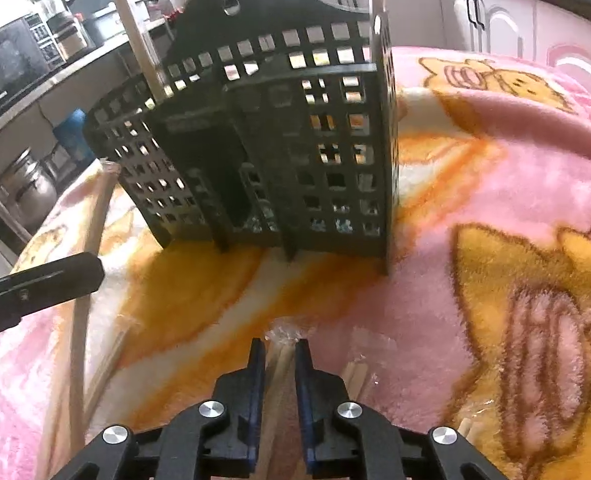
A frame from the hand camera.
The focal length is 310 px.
Could you estimate how far point (x=473, y=338) is from the camera? Measure in mm. Leave out the unit. Answer: 126
By how much does the camera's distance to point (x=16, y=235) exceed its distance to point (x=136, y=244)? Measure in mm. Leave out the unit. Answer: 372
the depth at point (x=25, y=257)? Measure in mm. Leave out the unit. Answer: 309
From the camera, how far is point (x=350, y=465)? Measure in mm. Leave out the unit. Answer: 59
camera to point (x=424, y=125) longer than camera to point (x=77, y=321)? Answer yes or no. Answer: yes
